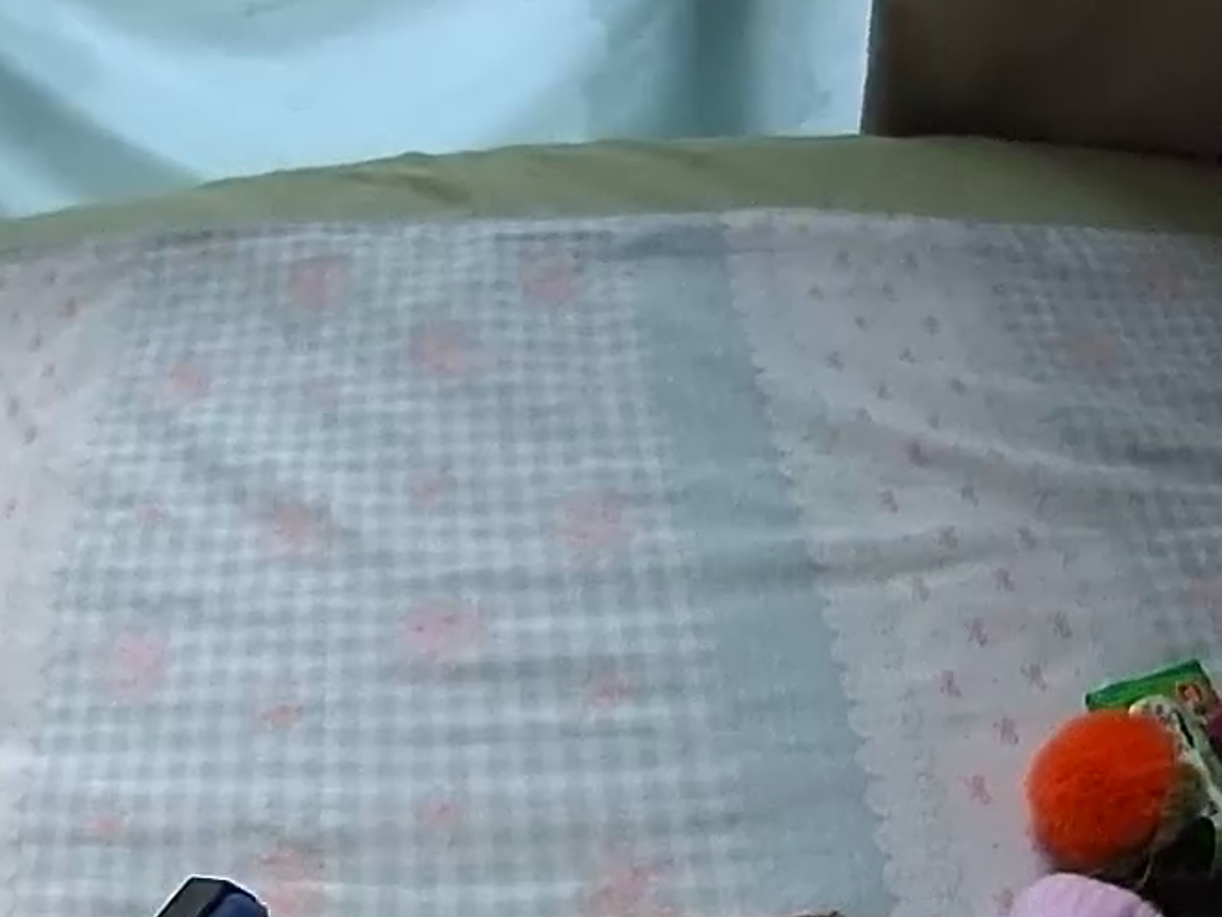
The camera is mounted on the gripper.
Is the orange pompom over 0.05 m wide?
yes
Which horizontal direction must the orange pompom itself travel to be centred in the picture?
left
